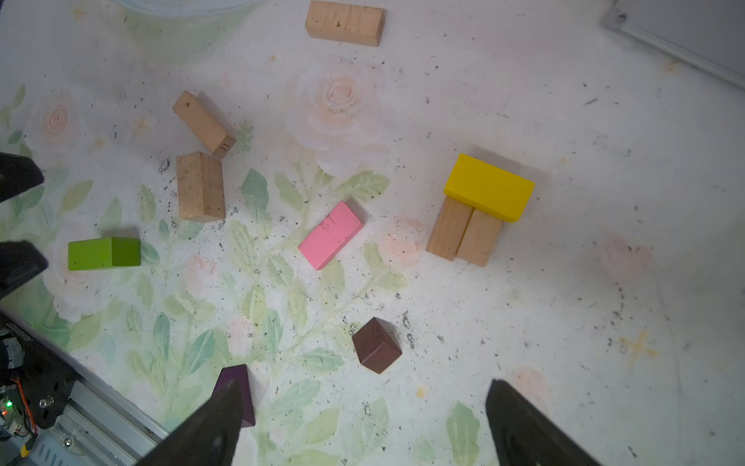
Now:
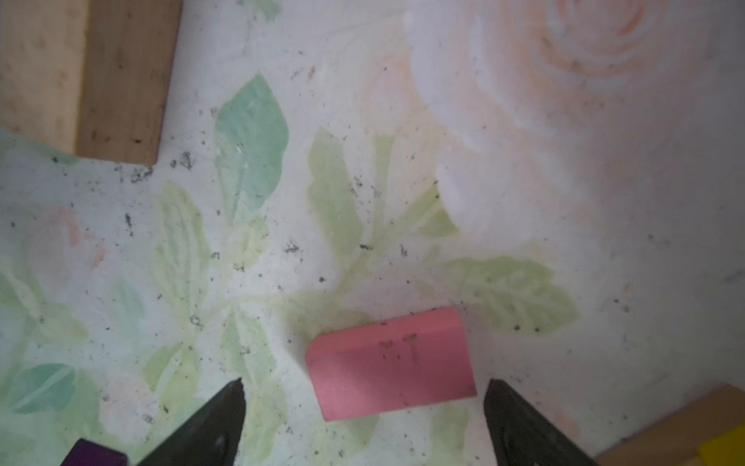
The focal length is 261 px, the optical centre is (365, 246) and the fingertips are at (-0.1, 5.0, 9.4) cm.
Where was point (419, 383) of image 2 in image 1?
[340, 230]
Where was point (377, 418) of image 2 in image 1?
[342, 268]
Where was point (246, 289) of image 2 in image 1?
[271, 245]
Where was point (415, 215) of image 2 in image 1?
[317, 180]
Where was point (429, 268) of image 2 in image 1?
[331, 195]
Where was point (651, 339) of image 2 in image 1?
[419, 171]
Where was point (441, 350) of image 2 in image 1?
[341, 213]
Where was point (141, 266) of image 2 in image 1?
[229, 261]
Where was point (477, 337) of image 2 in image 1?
[360, 209]
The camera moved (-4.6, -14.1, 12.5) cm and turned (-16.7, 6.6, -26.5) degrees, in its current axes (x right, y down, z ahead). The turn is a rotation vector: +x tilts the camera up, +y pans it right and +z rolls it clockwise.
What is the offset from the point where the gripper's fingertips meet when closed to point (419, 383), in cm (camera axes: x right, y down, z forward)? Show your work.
In image 1: (340, 230)
Lens distortion: small
With the camera's turn undone = (340, 230) rotated by (16.7, -6.6, 26.5) degrees = (336, 134)
Parallax in y = 134 - 383 = -249 px
Pixels from centre = 134 - 246 = -112 px
Depth = (focal length · move down - pixels from centre · move ahead) / parallax = (261 · (-14.1) - (-112) · 12.5) / (-249) = (-3680.1 - (-1400)) / (-249) = -2280.1 / (-249) = 9.2 cm
Right of the camera ≈ 1.9 cm
Down from the camera ≈ 4.5 cm
Offset = (right, down, depth) - fingertips = (1.9, 4.5, 9.2) - (-0.1, 5.0, 9.4) = (2.0, -0.5, -0.2) cm
Would closing now pinch that exact spot? yes
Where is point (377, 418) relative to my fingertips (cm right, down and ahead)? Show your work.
In image 1: (342, 268)
Lens distortion: small
With the camera's turn undone = (342, 268) rotated by (16.7, -6.6, 26.5) degrees = (321, 173)
Parallax in y = 173 - 418 = -245 px
Pixels from centre = 173 - 246 = -73 px
Depth = (focal length · move down - pixels from centre · move ahead) / parallax = (261 · (-14.1) - (-73) · 12.5) / (-245) = (-3680.1 - (-912.5)) / (-245) = -2767.6 / (-245) = 11.3 cm
Right of the camera ≈ 0.5 cm
Down from the camera ≈ 6.9 cm
Offset = (right, down, depth) - fingertips = (0.5, 6.9, 11.3) - (-0.1, 5.0, 9.4) = (0.6, 1.9, 1.9) cm
Would closing now pinch that exact spot? no
